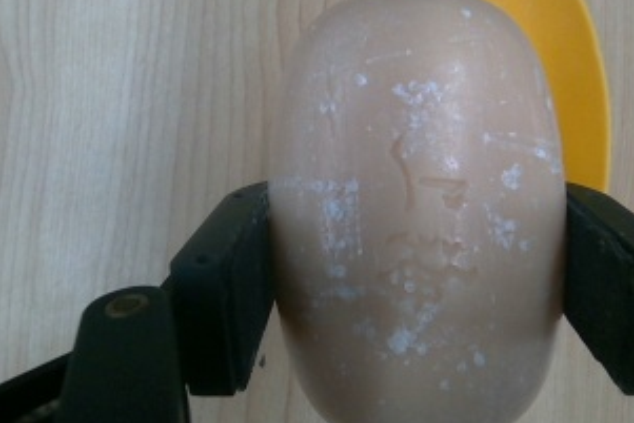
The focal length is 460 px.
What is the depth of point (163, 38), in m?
0.180
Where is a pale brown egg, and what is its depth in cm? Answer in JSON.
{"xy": [418, 196], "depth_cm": 7.2}
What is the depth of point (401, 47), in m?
0.076
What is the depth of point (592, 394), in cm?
18.3
